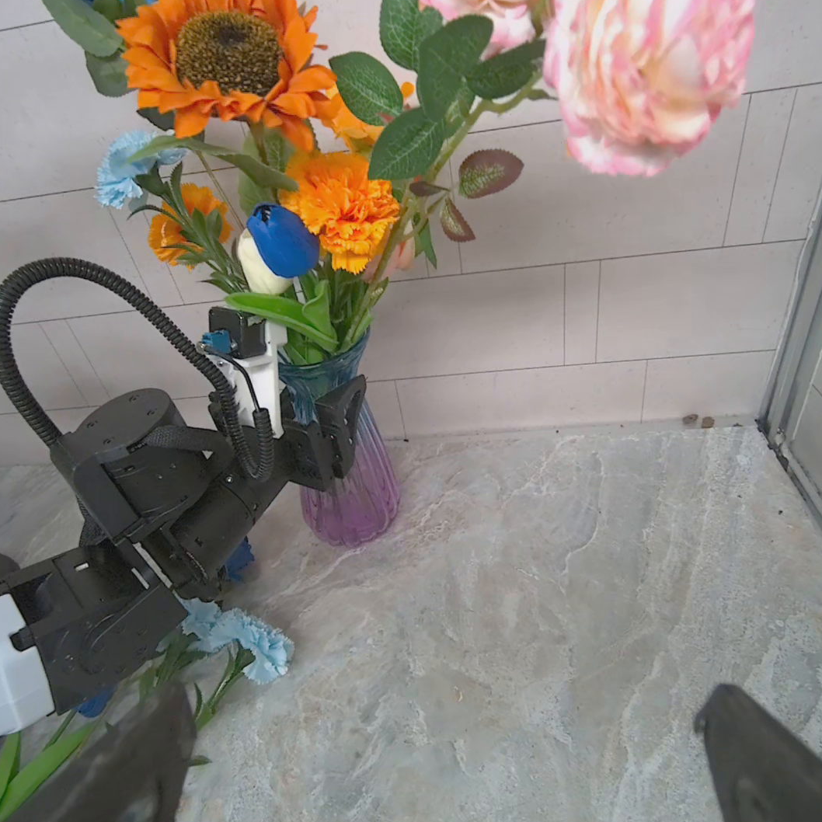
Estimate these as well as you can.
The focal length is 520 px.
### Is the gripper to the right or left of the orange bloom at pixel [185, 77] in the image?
right

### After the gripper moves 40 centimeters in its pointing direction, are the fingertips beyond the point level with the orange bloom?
yes

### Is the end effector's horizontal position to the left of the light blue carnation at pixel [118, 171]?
no

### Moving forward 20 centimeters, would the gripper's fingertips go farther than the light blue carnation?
no

